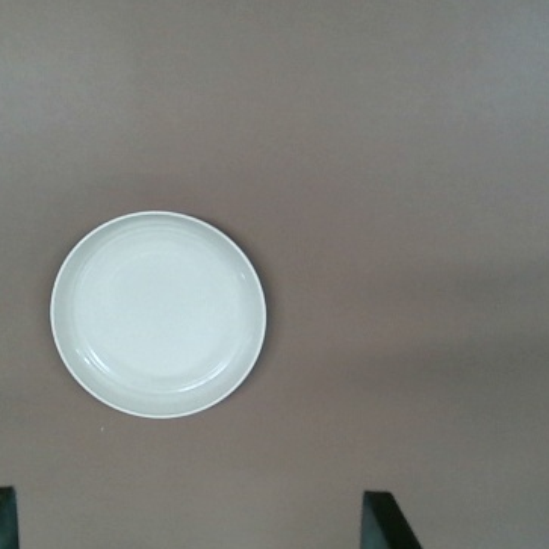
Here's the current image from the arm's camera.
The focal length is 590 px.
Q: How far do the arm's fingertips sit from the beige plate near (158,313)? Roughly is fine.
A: 40 cm
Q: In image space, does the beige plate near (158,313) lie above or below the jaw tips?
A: above
